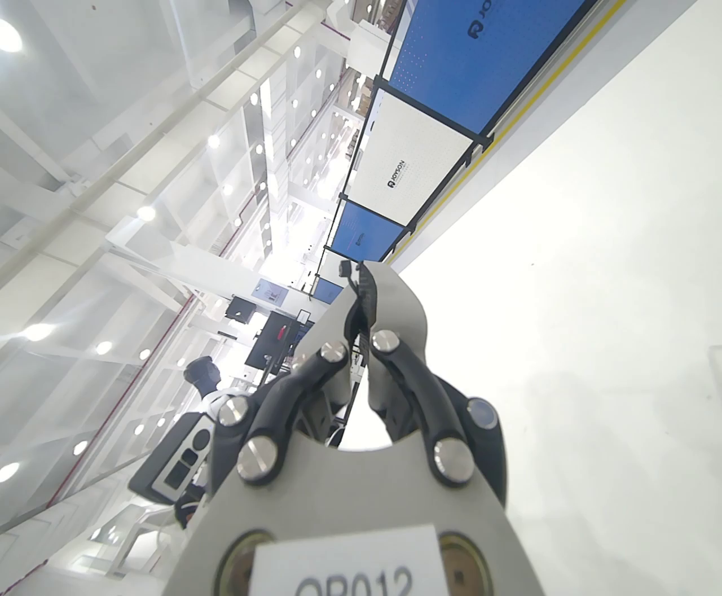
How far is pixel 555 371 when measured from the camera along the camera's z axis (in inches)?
8.74

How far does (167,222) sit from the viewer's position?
17.331ft

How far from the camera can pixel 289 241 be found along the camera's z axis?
7567 millimetres

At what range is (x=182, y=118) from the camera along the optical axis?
4.91 m

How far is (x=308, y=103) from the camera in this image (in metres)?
7.95

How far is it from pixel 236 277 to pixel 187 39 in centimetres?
461.0

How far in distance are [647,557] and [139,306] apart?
309.35 inches

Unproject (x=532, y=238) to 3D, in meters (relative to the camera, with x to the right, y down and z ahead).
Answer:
(0.210, -0.057, 0.321)

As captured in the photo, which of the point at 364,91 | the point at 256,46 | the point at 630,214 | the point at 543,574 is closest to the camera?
the point at 543,574

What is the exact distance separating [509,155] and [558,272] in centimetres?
188.0

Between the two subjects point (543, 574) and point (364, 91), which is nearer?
point (543, 574)

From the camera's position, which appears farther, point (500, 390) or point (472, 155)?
point (472, 155)

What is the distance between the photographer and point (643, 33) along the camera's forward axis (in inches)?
42.37

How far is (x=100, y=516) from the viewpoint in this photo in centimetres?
554.1

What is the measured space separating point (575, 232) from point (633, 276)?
0.272 feet

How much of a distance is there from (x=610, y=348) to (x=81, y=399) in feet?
27.58

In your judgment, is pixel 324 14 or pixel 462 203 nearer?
pixel 462 203

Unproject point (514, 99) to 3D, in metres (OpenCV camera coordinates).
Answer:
(1.125, -1.402, 1.943)

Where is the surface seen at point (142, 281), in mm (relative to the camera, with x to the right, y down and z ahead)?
(-4939, -45, 5511)

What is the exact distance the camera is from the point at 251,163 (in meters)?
7.00

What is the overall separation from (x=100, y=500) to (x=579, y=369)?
31.638 feet

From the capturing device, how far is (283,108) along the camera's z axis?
22.499 ft

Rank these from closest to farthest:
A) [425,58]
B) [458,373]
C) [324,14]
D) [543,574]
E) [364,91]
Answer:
[543,574], [458,373], [425,58], [324,14], [364,91]
